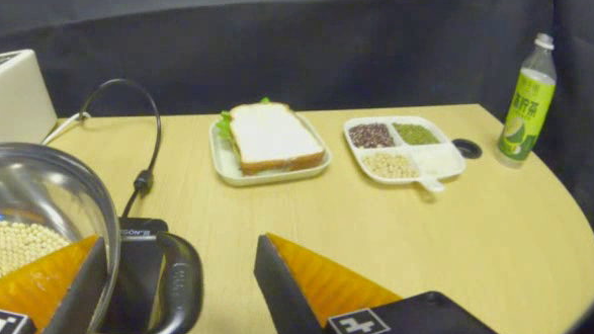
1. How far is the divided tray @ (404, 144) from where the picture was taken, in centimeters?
45 centimeters
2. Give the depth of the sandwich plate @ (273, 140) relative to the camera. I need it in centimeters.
41 centimeters
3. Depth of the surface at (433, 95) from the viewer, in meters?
0.73 meters
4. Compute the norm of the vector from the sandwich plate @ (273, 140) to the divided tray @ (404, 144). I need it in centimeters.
19 centimeters
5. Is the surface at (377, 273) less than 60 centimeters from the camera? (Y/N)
Y
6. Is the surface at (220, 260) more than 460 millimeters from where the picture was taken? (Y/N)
N
